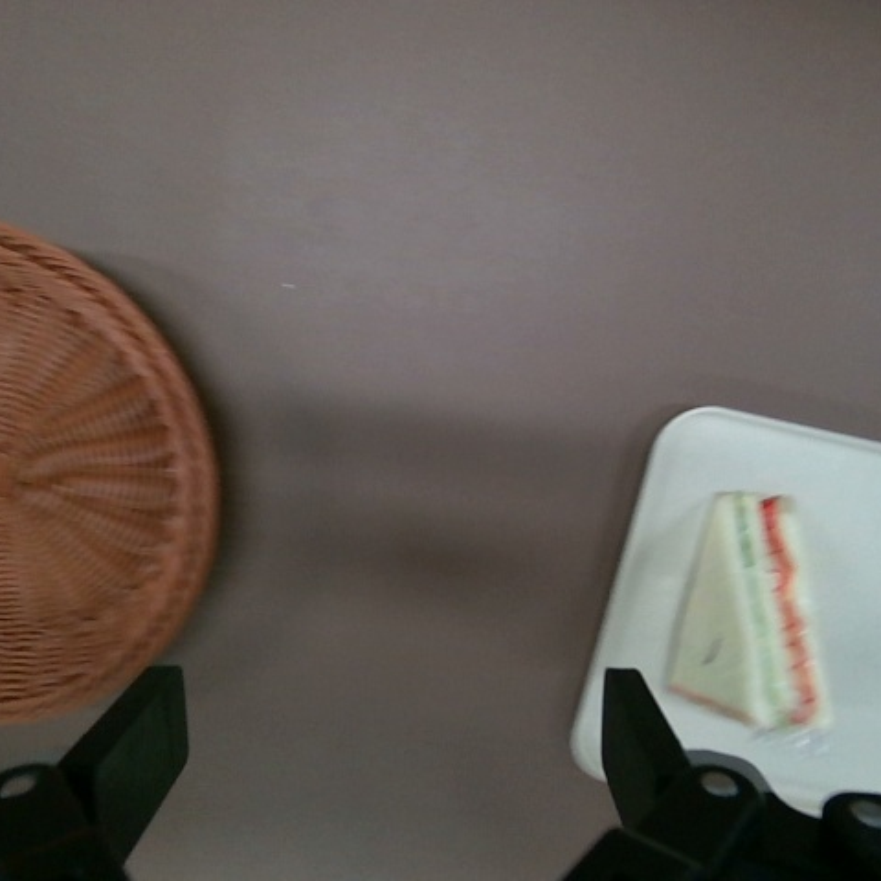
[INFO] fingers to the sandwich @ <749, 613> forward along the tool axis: 22.7 centimetres
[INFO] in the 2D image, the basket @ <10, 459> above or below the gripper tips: above
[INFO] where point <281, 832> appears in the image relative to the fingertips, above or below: below
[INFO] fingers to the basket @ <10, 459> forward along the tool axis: 27.4 centimetres
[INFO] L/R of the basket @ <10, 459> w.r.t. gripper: left
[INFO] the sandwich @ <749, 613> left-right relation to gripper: right
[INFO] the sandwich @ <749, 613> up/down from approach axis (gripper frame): down 7.9 centimetres
